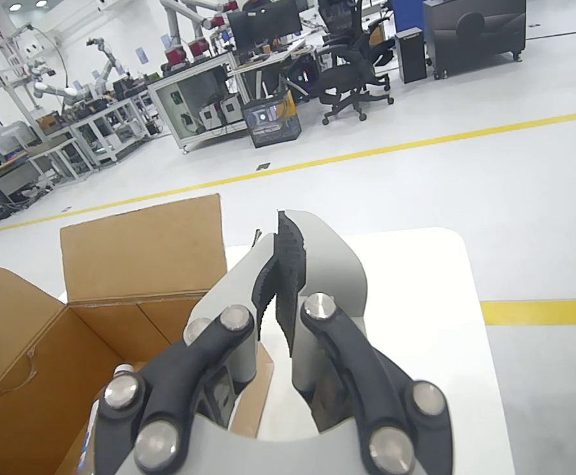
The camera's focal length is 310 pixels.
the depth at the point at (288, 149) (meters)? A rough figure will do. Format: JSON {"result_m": 2.89}
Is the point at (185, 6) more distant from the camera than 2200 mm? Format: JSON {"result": true}
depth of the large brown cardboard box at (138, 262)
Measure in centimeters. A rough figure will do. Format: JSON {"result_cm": 42}
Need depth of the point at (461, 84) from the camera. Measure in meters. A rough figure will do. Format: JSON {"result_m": 2.86}
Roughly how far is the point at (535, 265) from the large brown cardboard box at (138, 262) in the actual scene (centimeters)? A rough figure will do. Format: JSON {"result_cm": 138}
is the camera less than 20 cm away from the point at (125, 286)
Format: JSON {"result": false}
